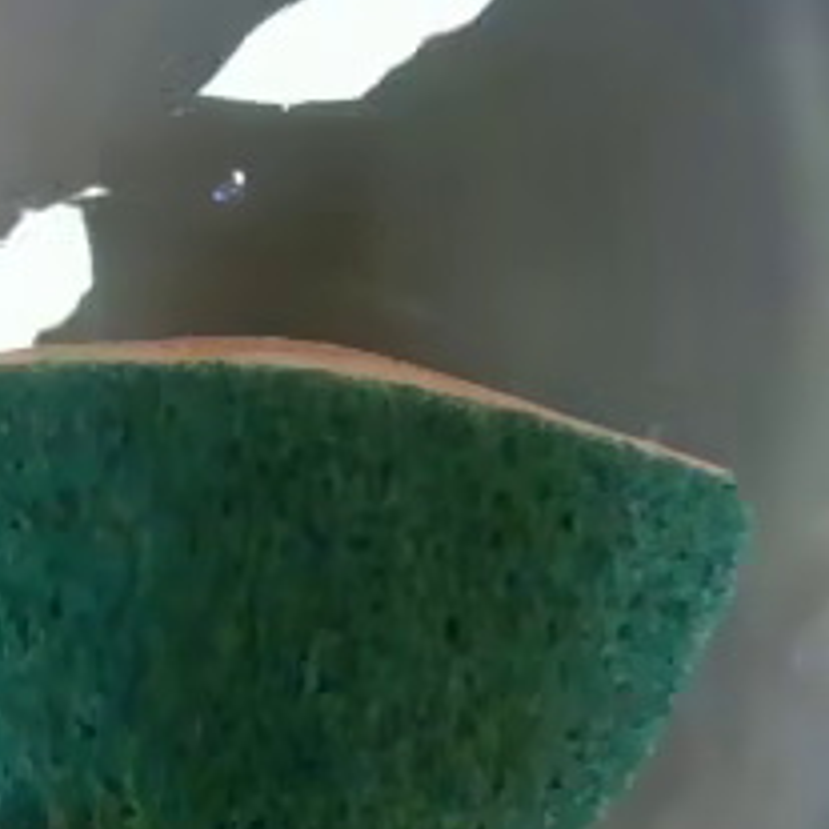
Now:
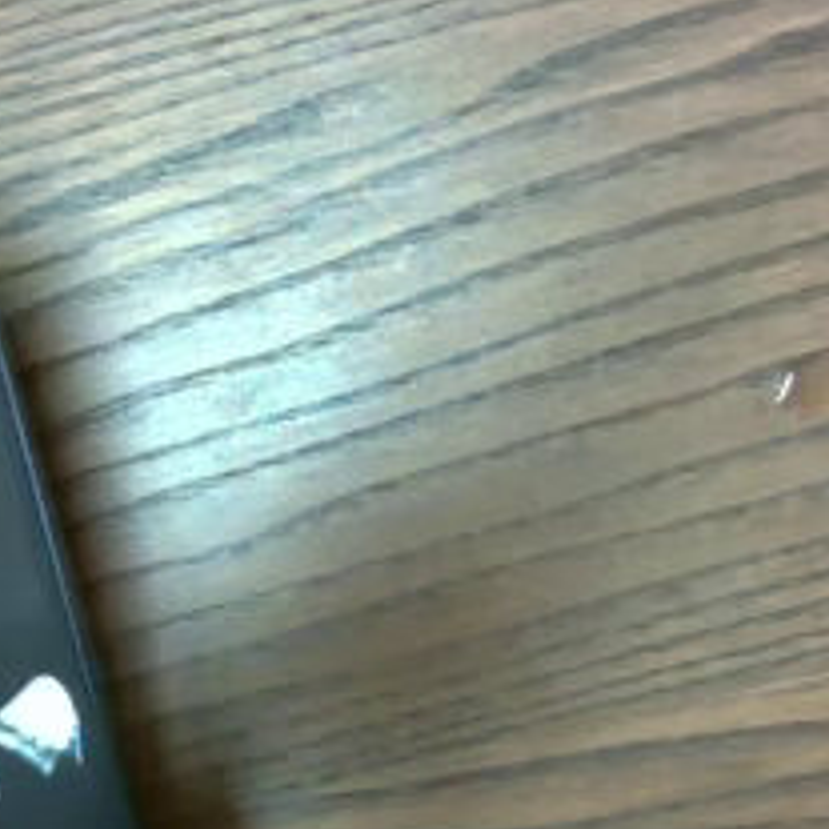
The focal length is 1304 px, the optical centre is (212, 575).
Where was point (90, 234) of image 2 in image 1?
out of view
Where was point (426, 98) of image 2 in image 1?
out of view
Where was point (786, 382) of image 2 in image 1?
out of view
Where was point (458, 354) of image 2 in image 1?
out of view
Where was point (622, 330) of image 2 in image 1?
out of view
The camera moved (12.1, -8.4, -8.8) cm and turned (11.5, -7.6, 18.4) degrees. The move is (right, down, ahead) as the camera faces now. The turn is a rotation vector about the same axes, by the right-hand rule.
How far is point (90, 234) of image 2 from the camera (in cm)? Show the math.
Same point in image 1: out of view, so can't triangulate
Depth ≈ 23.0 cm
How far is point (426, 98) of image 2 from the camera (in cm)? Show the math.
Same point in image 1: out of view, so can't triangulate
Depth ≈ 22.3 cm
